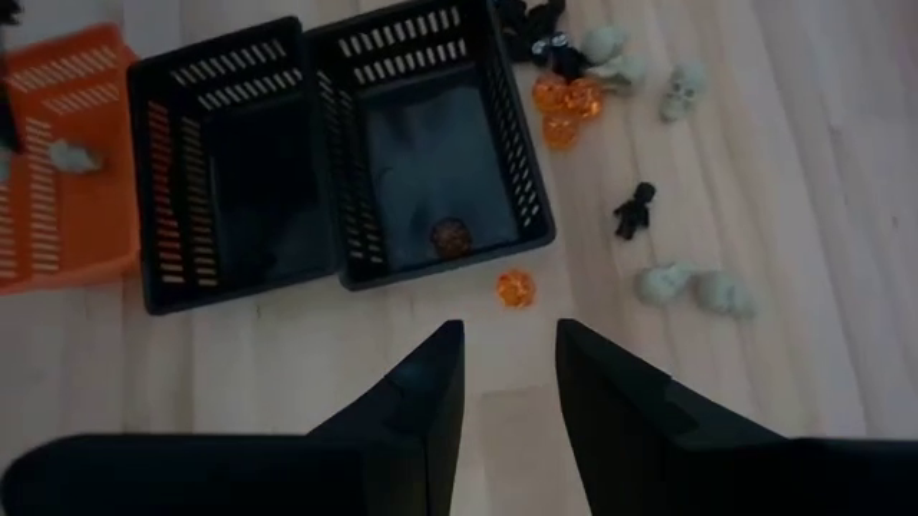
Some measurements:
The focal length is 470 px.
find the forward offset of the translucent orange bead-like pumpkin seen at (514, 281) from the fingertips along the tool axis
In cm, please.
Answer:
It's 15.7 cm.
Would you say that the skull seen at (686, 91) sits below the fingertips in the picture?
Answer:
No.
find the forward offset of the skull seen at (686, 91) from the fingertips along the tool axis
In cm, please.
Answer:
It's 20.2 cm.
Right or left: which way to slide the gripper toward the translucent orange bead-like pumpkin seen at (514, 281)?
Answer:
Right, as far as I can tell.
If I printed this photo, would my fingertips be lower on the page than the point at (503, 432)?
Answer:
No.
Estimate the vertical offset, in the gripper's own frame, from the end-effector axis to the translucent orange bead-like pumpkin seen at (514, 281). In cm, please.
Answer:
It's 5.2 cm down.
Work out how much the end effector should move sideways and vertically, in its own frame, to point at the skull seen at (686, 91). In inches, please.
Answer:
You'd move 4.9 in right and 2.1 in up.
